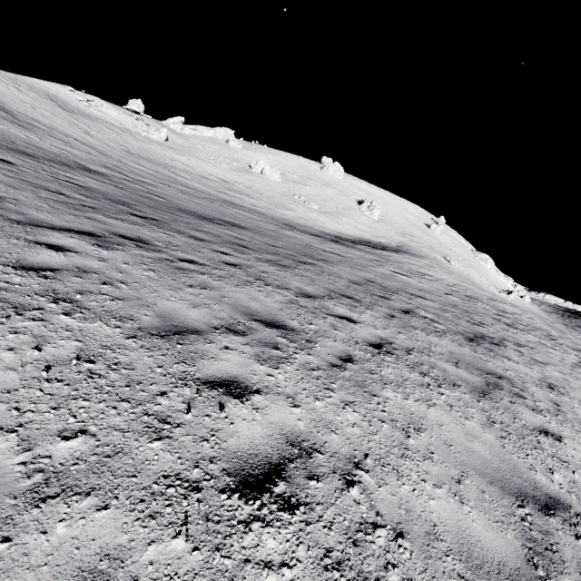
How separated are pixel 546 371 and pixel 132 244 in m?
12.6

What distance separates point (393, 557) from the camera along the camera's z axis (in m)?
2.22

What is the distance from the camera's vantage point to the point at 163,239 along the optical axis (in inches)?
303

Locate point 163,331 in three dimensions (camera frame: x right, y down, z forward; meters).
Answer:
(-1.62, 0.53, 3.71)

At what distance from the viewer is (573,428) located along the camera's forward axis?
5.90m

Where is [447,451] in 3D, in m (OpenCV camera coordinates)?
(1.96, 2.01, 3.63)

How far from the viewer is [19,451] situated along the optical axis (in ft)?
6.34

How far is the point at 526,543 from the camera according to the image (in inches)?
110

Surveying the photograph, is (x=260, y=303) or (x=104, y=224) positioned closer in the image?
(x=260, y=303)

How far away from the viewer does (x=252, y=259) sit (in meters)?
9.01

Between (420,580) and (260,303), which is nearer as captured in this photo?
(420,580)

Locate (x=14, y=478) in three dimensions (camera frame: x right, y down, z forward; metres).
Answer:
(-1.71, 1.16, 1.79)

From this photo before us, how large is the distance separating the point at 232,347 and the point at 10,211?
5547 mm

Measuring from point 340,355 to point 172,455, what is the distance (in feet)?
10.5

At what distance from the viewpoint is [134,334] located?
3.45 m

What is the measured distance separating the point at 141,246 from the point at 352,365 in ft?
16.9

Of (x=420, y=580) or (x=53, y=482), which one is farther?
(x=420, y=580)

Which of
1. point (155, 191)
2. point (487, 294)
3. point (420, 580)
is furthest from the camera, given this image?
point (487, 294)

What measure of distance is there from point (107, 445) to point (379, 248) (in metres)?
36.5

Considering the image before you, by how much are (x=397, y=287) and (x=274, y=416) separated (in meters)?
11.6

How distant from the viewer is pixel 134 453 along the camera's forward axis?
7.23 ft

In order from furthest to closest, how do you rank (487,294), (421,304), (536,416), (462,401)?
(487,294) > (421,304) > (536,416) > (462,401)

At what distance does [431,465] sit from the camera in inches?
130
